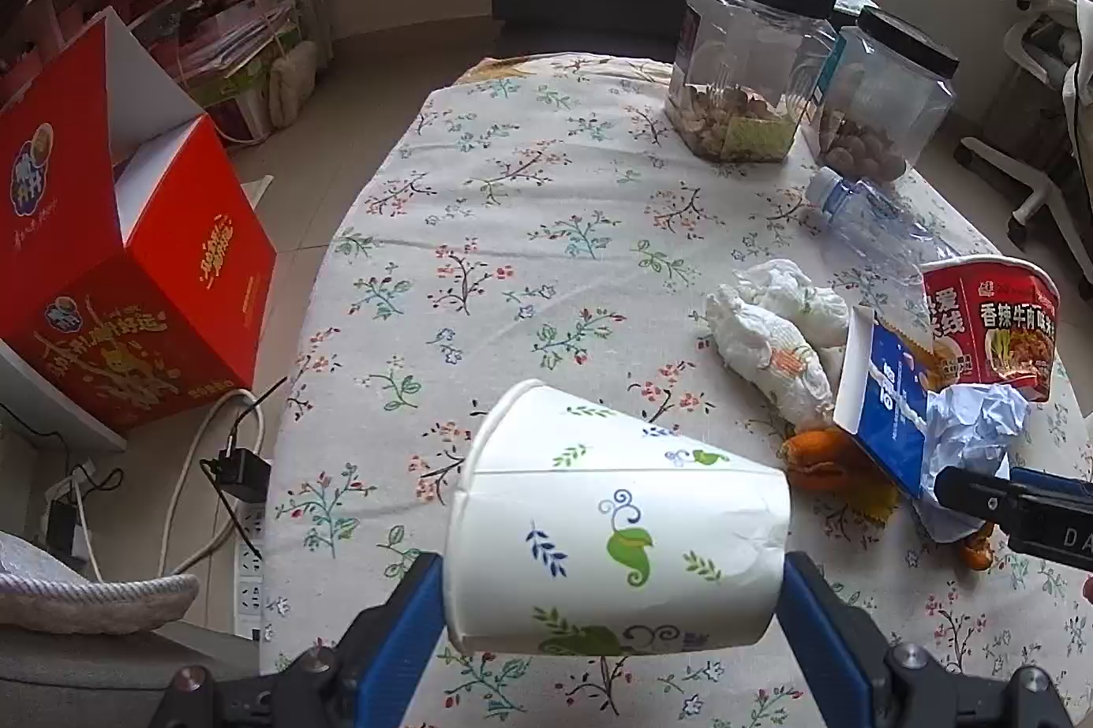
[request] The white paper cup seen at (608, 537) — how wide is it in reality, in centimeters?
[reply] 8.2 cm.
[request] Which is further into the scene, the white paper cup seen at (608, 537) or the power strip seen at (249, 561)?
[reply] The power strip.
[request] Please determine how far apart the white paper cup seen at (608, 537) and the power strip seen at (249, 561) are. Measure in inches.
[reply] 19.6 in.
